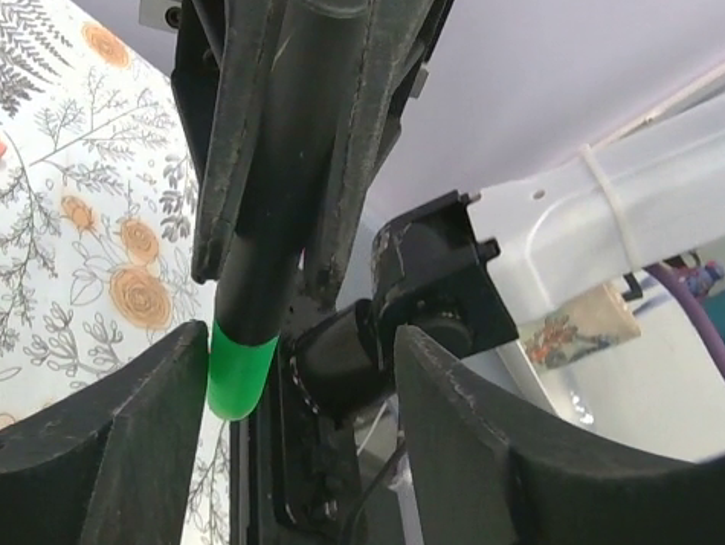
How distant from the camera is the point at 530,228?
1.000 feet

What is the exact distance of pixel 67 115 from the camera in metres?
0.34

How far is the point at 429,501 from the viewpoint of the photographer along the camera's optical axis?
0.363 ft

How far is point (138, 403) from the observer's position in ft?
0.30

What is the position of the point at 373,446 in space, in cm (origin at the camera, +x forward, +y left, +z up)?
(42.0, -0.7, -12.1)

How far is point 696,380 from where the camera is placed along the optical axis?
212.6 centimetres

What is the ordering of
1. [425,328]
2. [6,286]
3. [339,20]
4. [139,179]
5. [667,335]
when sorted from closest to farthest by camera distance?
[339,20]
[6,286]
[425,328]
[139,179]
[667,335]

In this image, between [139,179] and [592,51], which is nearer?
[139,179]

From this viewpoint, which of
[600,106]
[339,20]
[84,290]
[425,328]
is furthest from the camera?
[600,106]

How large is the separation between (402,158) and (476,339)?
351mm

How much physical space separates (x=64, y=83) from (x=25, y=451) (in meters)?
0.35

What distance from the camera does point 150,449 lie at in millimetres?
94

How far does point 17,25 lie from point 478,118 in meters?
0.42

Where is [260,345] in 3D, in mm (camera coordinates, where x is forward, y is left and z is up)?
(116, 20, -14)

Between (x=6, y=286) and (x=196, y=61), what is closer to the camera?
(x=196, y=61)

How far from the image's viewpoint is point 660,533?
47mm

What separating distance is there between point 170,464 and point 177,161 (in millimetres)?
338

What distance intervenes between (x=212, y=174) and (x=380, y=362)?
0.26 m

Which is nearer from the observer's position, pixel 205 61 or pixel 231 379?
pixel 231 379

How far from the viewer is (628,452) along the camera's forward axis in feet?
0.25

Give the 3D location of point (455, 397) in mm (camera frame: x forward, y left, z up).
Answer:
(97, -15, -20)

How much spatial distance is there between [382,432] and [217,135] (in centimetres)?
37.2

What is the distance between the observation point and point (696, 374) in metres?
2.13
